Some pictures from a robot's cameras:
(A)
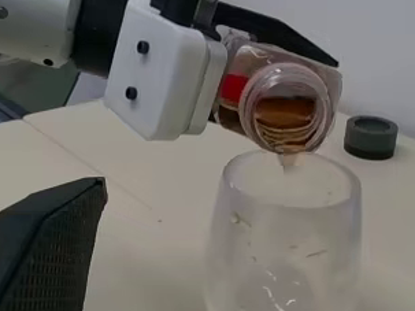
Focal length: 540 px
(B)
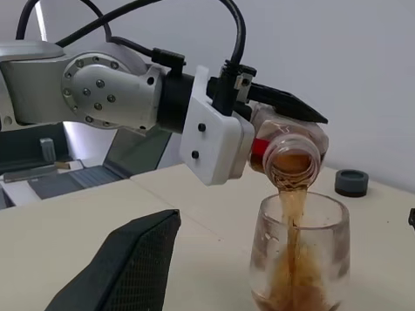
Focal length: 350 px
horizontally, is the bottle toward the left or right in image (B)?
right
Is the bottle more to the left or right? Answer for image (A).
right
